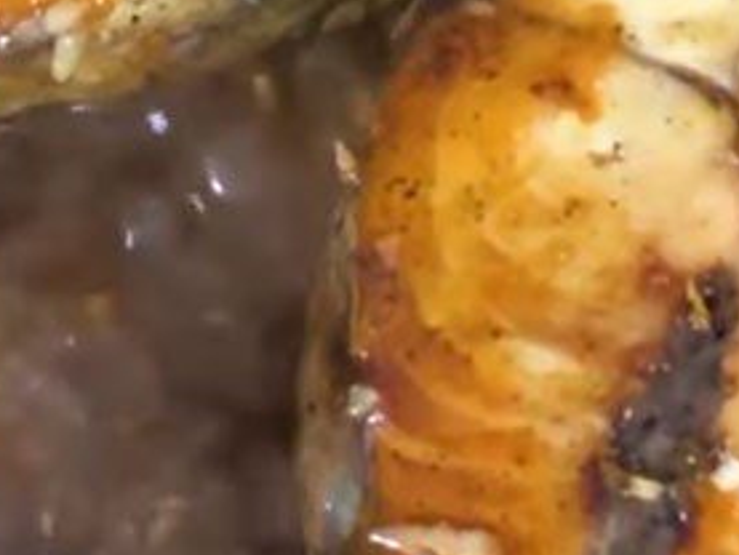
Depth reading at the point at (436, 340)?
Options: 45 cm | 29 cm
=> 45 cm
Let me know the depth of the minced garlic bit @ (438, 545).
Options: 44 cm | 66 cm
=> 44 cm
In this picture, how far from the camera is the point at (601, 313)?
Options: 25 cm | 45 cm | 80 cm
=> 45 cm
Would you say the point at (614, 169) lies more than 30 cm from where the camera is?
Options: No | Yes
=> Yes
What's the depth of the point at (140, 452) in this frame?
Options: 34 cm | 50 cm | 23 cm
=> 50 cm
